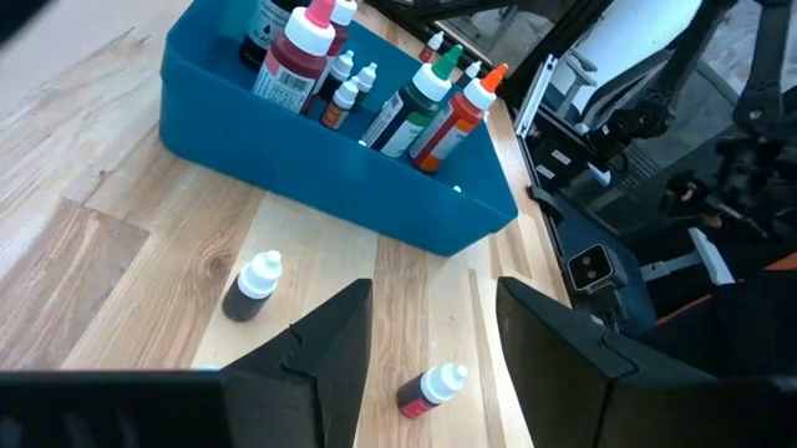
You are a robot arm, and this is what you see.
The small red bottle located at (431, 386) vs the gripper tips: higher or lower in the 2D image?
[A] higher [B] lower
B
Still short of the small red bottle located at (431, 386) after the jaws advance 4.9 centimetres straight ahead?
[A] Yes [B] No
A
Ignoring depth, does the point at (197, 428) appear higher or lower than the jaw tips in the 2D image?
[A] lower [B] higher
A
